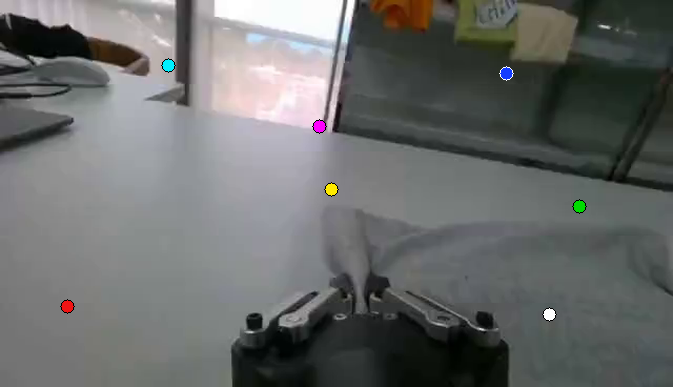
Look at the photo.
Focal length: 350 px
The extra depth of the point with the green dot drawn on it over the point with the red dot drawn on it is 32 centimeters.
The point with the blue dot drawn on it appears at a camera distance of 146 centimeters.
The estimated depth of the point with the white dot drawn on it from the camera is 23 centimeters.
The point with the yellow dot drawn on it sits 37 centimeters from the camera.
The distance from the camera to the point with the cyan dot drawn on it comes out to 164 centimeters.
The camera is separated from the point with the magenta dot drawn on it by 171 centimeters.
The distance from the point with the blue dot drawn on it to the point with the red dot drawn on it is 165 centimeters.
